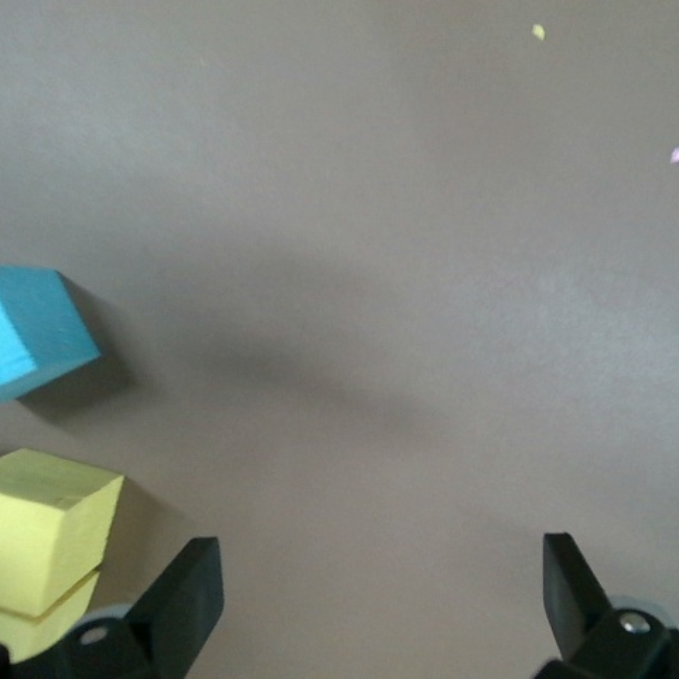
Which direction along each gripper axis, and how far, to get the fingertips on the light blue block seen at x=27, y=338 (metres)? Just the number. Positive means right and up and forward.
-0.189, 0.048, 0.123
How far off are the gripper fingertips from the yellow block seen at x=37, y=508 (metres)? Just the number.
0.221
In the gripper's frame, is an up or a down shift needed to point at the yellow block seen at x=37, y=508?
down
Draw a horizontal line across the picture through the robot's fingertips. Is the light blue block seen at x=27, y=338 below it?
no
